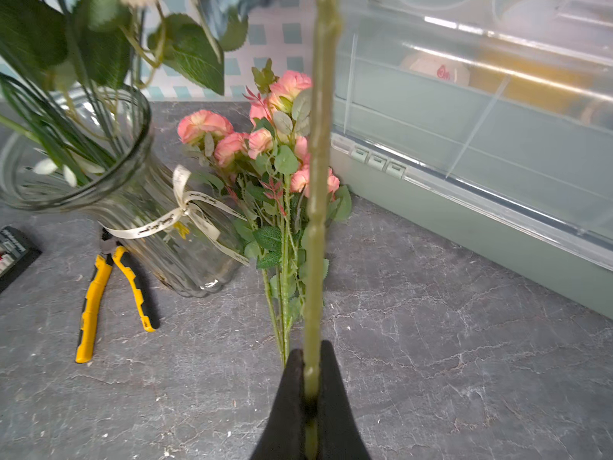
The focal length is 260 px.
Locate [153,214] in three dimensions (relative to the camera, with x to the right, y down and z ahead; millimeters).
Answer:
(-121, -11, 202)

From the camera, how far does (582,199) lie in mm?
205

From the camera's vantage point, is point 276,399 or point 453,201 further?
point 453,201

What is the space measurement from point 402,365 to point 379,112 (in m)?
0.249

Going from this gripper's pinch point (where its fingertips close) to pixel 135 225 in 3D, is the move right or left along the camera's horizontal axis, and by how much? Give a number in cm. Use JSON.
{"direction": "left", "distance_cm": 13.2}

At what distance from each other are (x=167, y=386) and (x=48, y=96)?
27.7 cm

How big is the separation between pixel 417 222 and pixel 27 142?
1.236 feet

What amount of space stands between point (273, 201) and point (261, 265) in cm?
7.5

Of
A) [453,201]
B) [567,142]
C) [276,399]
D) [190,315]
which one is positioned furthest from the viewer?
[190,315]

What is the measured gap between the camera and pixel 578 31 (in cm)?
17.5

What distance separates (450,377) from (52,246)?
1.817 ft

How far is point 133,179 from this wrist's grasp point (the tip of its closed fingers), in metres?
0.161

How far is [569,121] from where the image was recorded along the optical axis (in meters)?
0.174

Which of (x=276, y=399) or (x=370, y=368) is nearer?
(x=276, y=399)

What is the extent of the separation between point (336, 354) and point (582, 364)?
25.6 cm

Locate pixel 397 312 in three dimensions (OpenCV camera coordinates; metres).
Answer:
(0.108, 0.091, 0.309)

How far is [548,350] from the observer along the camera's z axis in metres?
0.282

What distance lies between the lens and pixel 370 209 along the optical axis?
36.9 cm

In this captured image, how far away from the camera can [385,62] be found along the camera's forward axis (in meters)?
0.212

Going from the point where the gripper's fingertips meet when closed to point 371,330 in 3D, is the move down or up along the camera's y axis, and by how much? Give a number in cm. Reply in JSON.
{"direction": "down", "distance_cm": 6.0}

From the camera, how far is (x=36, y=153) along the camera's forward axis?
165 millimetres

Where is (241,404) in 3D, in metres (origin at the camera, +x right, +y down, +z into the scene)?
(-0.070, 0.174, 0.280)

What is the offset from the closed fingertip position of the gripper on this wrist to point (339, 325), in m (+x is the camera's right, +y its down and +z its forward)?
(0.039, 0.056, 0.210)

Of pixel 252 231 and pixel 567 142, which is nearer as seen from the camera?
pixel 567 142

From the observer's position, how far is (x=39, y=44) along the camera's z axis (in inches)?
5.32

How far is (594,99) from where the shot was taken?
0.160m

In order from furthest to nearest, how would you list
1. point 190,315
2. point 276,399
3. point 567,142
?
point 190,315 → point 567,142 → point 276,399
